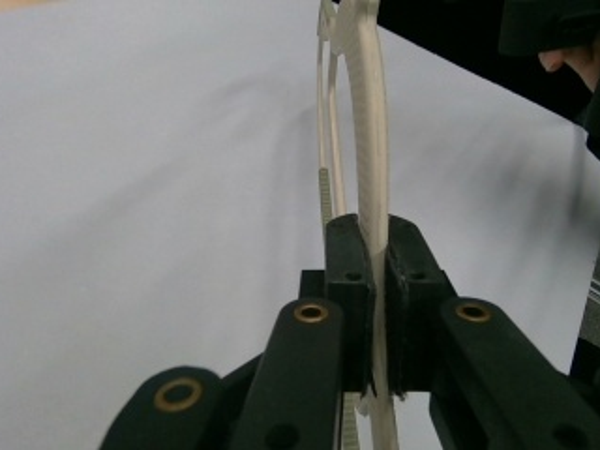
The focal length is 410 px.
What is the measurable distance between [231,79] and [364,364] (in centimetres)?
31.8

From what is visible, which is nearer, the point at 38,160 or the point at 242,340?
the point at 242,340

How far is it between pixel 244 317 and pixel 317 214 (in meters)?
0.09

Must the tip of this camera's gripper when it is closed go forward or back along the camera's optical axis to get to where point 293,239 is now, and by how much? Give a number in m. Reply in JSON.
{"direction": "forward", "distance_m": 0.136}

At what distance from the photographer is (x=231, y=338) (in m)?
0.20

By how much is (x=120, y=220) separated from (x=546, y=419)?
232 millimetres

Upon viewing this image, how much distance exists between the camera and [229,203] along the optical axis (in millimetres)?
258

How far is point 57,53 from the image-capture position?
1.080 ft

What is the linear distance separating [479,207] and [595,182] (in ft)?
0.46

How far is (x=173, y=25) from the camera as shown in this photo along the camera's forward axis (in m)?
0.39

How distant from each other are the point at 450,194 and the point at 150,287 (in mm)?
216

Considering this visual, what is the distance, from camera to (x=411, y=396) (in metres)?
0.20

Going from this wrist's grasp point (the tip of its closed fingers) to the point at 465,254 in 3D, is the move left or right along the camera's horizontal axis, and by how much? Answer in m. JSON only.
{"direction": "right", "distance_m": 0.093}

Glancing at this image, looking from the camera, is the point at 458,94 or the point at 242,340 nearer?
the point at 242,340

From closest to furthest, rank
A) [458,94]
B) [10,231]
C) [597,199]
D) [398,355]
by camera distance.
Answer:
[398,355] → [10,231] → [597,199] → [458,94]

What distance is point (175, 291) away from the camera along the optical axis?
0.699 ft

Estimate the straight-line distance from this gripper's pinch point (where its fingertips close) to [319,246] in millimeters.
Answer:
136

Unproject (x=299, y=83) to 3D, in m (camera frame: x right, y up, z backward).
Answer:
(0.000, 0.126, -0.363)

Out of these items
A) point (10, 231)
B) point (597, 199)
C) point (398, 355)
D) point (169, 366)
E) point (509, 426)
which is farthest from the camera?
point (597, 199)

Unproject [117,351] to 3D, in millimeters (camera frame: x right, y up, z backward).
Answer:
(-83, -57, -189)

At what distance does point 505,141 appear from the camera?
0.36 m

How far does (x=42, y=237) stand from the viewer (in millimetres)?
221

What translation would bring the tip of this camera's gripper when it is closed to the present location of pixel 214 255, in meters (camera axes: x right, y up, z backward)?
(-0.064, -0.010, -0.118)

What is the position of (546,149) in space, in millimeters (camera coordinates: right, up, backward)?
(231, 71, -366)

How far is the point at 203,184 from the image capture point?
0.27 m

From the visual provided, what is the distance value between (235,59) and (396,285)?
1.125 feet

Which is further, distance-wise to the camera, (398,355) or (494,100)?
(494,100)
